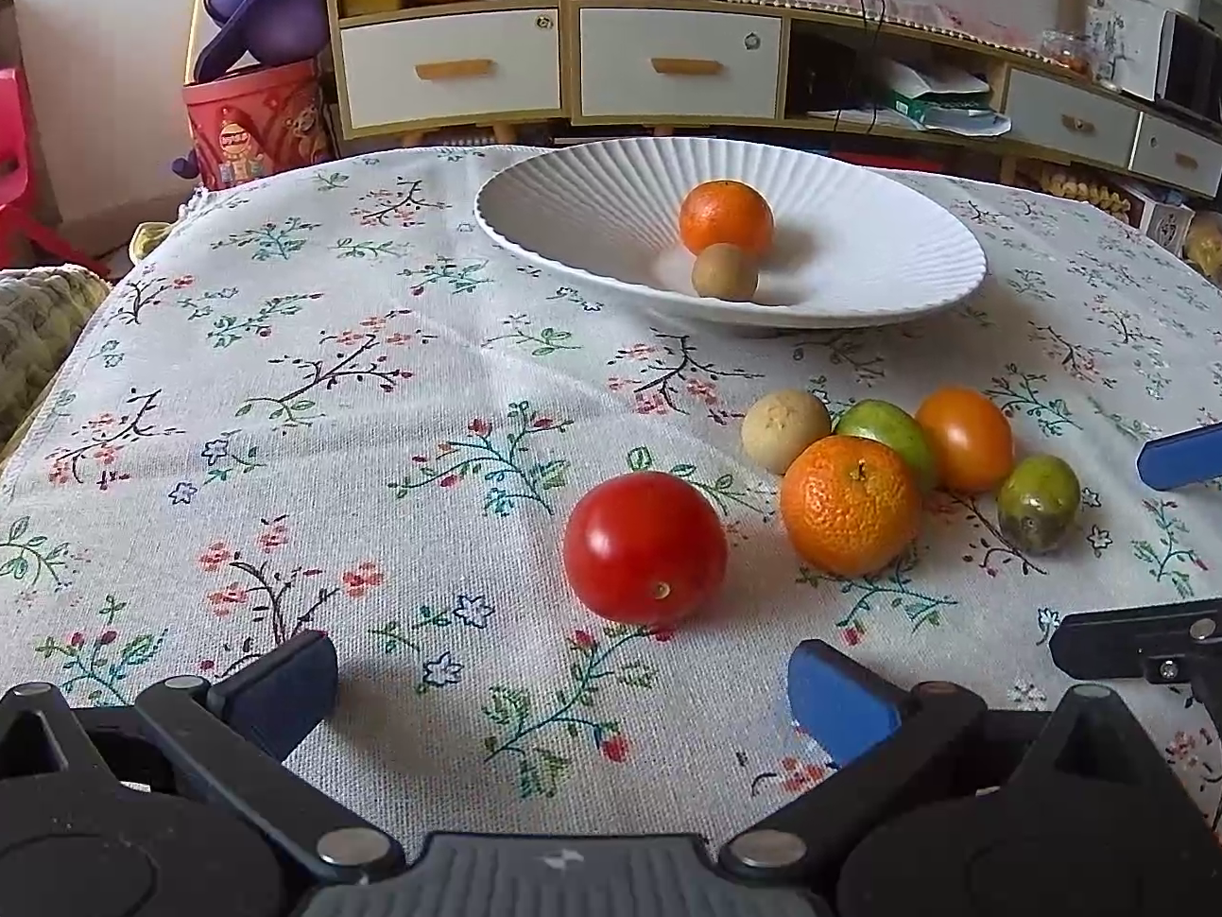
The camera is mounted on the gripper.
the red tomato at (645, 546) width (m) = 0.037
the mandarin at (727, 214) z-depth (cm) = 27.7
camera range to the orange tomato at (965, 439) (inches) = 7.2
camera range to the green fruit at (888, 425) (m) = 0.184
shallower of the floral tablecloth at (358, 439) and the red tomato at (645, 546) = red tomato
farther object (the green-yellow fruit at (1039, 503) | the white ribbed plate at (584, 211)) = white ribbed plate
